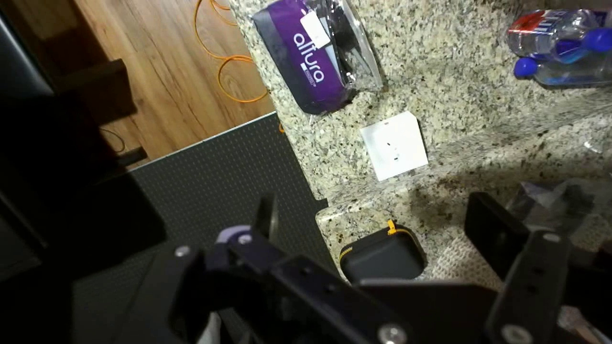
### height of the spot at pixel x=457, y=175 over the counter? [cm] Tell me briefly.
The spot at pixel x=457, y=175 is 11.9 cm above the counter.

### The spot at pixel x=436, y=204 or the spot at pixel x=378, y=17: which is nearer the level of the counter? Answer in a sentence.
Of the spot at pixel x=436, y=204 and the spot at pixel x=378, y=17, the spot at pixel x=378, y=17 is lower.

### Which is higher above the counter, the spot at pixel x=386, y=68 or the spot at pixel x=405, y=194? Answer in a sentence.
Of the spot at pixel x=386, y=68 and the spot at pixel x=405, y=194, the spot at pixel x=405, y=194 is higher.

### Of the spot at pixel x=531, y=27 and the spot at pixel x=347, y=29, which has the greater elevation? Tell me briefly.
The one that's higher is the spot at pixel x=531, y=27.

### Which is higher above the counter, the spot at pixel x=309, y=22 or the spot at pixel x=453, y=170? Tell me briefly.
The one that's higher is the spot at pixel x=453, y=170.

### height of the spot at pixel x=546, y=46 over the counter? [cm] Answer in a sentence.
Relative to the counter, the height of the spot at pixel x=546, y=46 is 9.3 cm.

